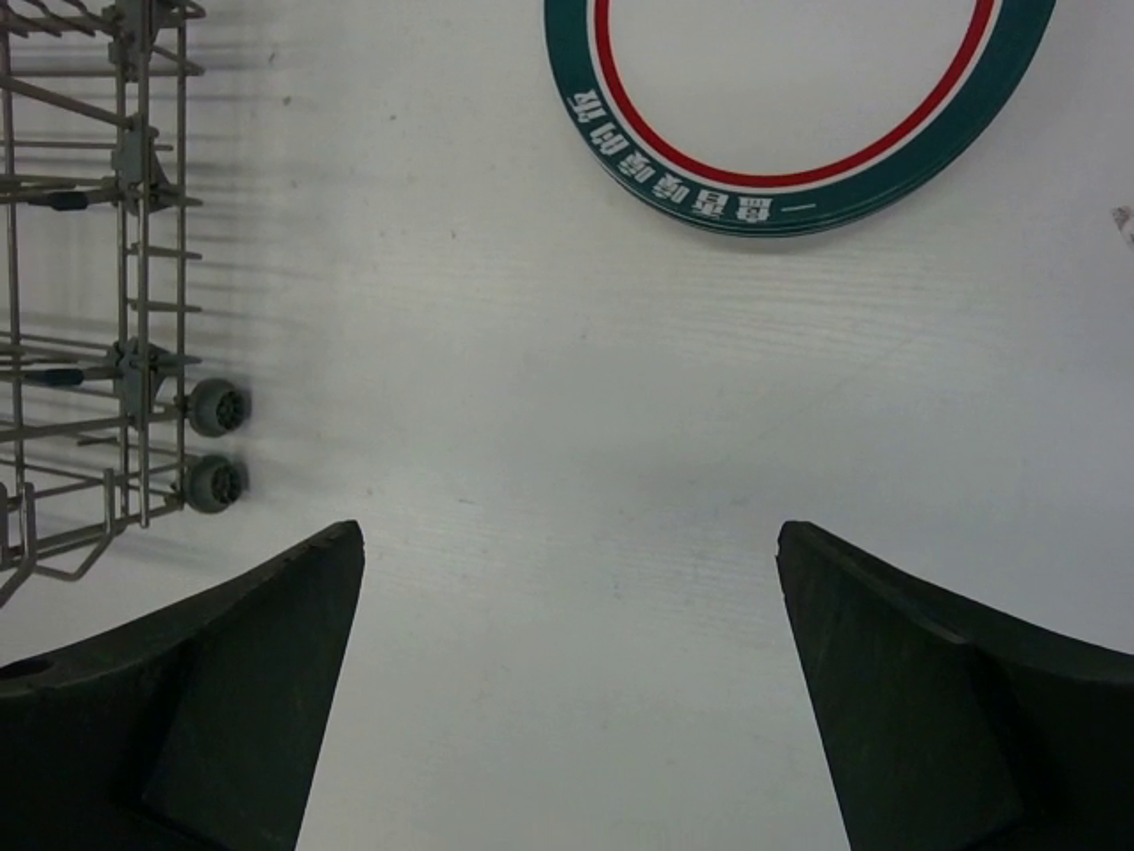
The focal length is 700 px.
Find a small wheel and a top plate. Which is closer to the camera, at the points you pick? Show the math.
Small wheel: at (218, 406), depth ≈ 40.6 cm
Top plate: at (769, 116), depth ≈ 31.7 cm
Compare the depths: 31.7 < 40.6
Closer: top plate
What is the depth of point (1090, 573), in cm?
31.1
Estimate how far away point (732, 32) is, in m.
0.318
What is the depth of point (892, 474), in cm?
33.0
